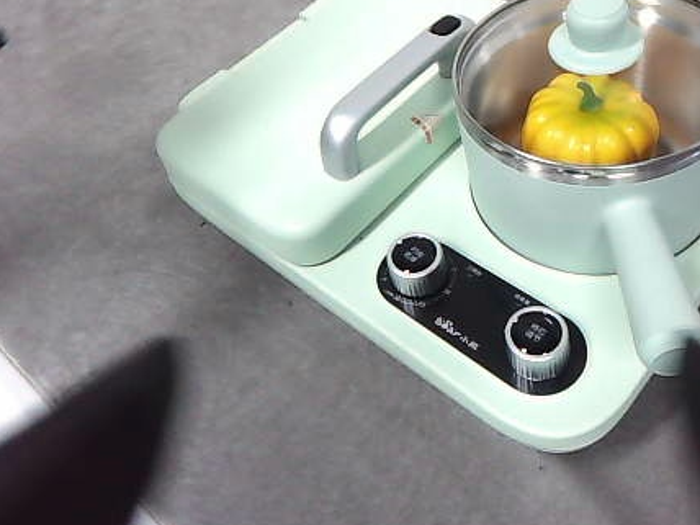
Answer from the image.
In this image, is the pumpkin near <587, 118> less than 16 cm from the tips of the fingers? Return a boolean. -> false
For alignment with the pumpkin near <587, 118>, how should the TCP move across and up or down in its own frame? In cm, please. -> right by 9.5 cm and down by 5.0 cm
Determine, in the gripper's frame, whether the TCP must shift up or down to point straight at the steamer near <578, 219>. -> down
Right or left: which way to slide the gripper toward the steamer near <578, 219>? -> right
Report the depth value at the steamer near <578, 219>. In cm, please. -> 38.6 cm
